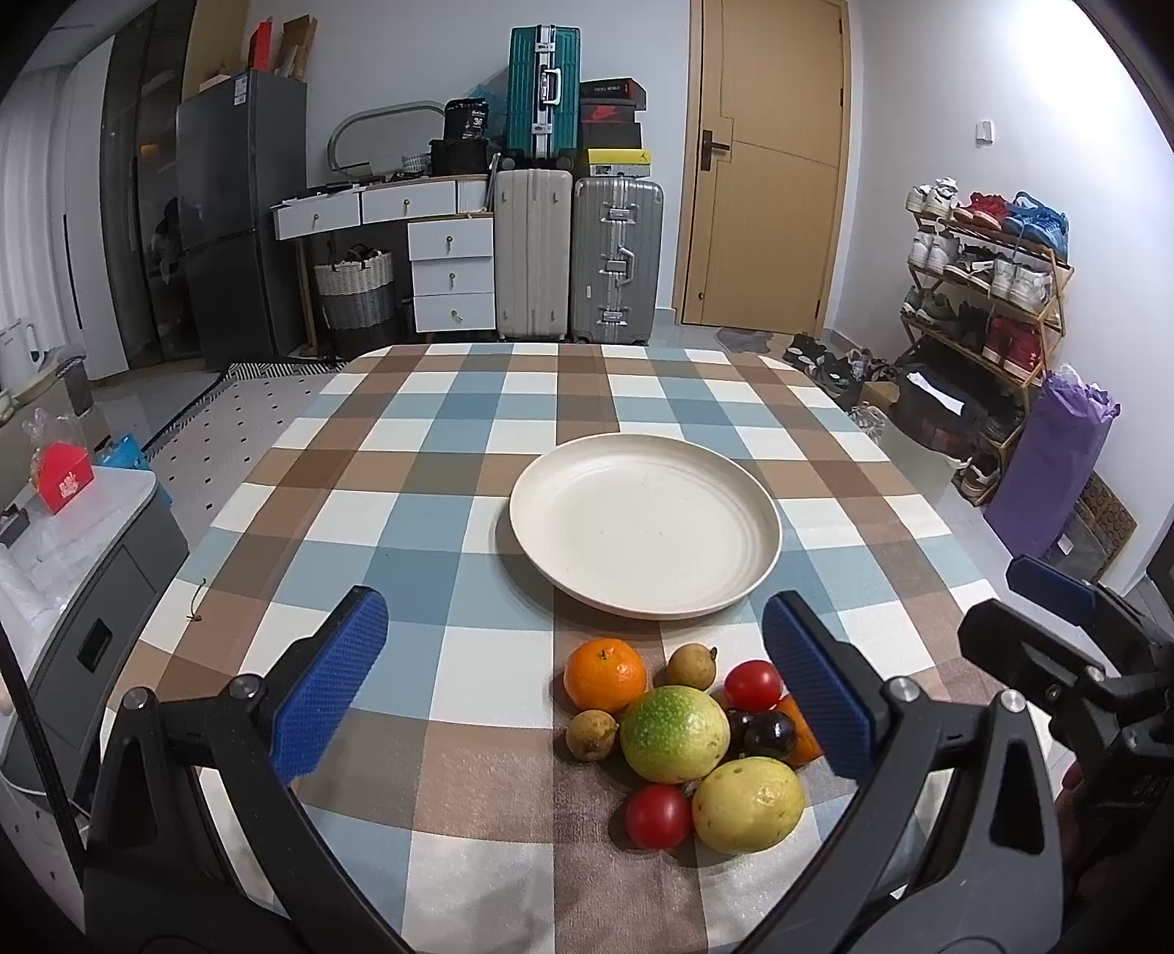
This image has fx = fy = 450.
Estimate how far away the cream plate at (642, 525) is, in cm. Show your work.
True size ≈ 19.7 cm
Opposite edges: (509, 509), (780, 543)
Size in the image = √((780 - 509)² + (543 - 509)²) = 273 px
Depth = focal length × true size / size in the image = 450 × 19.7 / 273 = 32.5 cm
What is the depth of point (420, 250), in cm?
160.6
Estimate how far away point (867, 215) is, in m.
1.84
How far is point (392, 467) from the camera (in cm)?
39.5
